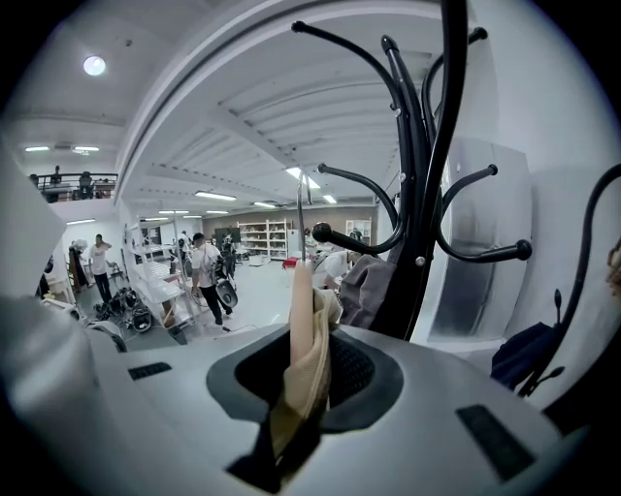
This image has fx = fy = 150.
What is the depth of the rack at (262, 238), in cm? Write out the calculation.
True size: about 124.3 cm
Edges: (262, 222), (264, 256)
Size in pixels = sqrt((264 - 262)^2 + (256 - 222)^2) = 34 px
Distance = focal length * true size / size in pixels = 150 * 124.3 / 34 = 548.4 cm
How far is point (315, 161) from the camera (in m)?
2.542
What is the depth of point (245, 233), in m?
5.103
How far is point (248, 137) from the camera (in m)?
1.404
